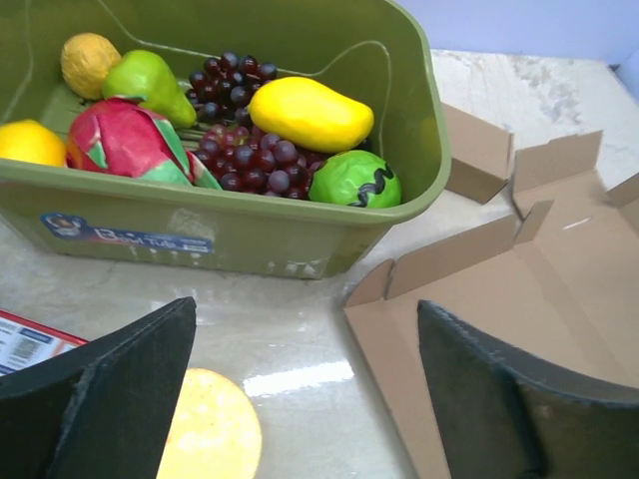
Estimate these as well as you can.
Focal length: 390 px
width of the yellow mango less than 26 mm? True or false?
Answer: false
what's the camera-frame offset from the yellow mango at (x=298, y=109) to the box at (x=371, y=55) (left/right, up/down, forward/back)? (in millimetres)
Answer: 76 mm right, 80 mm up, 61 mm forward
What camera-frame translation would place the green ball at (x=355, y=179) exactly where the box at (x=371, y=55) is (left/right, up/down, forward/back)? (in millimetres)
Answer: 26 mm right, 153 mm up, 109 mm forward
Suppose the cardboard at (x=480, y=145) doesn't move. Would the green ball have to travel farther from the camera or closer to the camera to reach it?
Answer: farther
